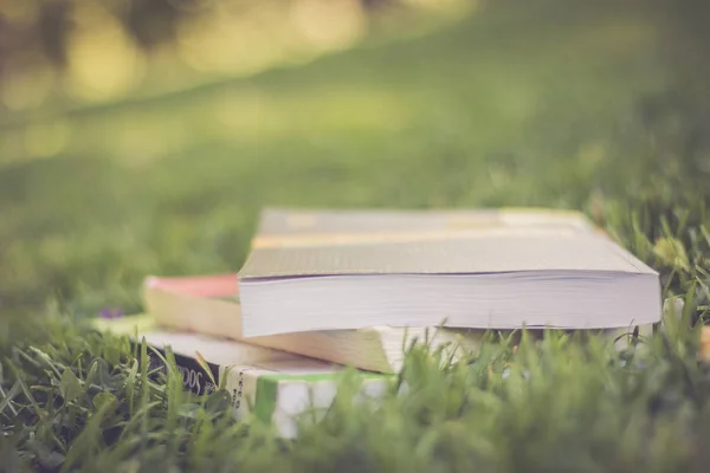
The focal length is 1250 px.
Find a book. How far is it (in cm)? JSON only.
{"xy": [440, 272], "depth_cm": 40.0}
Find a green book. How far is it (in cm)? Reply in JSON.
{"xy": [249, 374], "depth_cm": 38.8}
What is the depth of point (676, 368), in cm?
36.2
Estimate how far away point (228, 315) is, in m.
0.447
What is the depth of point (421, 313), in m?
0.403
